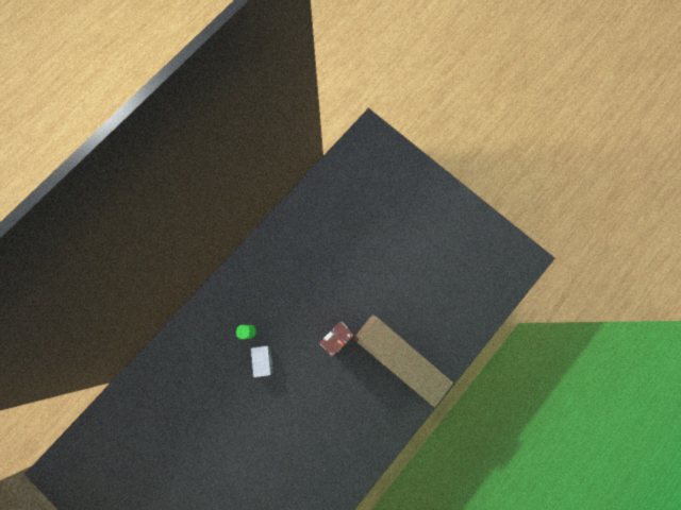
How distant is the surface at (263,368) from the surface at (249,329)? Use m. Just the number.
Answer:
0.092
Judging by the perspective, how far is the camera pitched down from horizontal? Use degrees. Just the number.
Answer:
80
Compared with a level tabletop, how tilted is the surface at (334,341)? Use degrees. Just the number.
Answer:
0
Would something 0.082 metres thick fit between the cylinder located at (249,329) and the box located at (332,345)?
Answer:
Yes
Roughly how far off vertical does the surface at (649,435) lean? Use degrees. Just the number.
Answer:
0
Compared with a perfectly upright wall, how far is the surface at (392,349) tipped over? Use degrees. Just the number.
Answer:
77
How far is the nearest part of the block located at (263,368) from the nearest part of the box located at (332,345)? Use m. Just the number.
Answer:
0.117
